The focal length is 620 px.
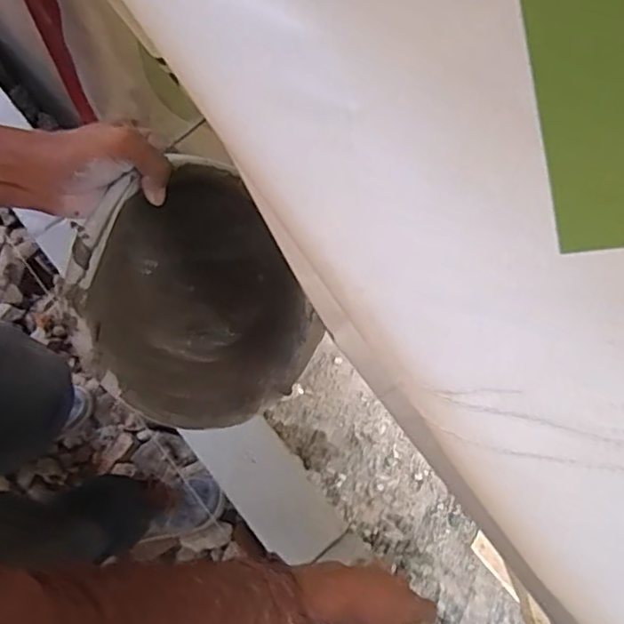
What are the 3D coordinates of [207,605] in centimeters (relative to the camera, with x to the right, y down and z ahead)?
(-7.4, 20.8, 43.8)

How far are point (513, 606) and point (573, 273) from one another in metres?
1.51

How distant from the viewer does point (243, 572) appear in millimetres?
474

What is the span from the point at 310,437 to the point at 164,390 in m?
0.95

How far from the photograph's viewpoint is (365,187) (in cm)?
24.8

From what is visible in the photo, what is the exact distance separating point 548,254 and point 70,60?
2.062 feet

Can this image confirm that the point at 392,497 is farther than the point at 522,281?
Yes

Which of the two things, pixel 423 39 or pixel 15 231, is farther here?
pixel 15 231

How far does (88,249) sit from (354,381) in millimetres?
1175

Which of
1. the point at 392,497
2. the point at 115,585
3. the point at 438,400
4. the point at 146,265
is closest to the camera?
the point at 438,400

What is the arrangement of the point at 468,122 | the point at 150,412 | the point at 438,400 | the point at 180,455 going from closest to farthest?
1. the point at 468,122
2. the point at 438,400
3. the point at 150,412
4. the point at 180,455

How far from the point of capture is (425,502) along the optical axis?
1553 millimetres

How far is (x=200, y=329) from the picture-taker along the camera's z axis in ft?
2.21

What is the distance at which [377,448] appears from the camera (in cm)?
157.7

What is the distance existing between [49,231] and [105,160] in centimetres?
53.4

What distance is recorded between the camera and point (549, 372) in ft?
0.75

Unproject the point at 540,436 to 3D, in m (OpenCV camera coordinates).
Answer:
(0.086, 0.047, 0.232)

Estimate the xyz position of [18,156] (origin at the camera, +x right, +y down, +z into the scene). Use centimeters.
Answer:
(-21.5, -11.4, 45.1)

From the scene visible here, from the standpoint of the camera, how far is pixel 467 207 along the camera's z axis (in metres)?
0.23

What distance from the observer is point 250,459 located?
2.650ft

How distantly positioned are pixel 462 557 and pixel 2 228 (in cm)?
139.7

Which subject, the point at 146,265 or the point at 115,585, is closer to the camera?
the point at 115,585

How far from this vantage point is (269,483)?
796mm
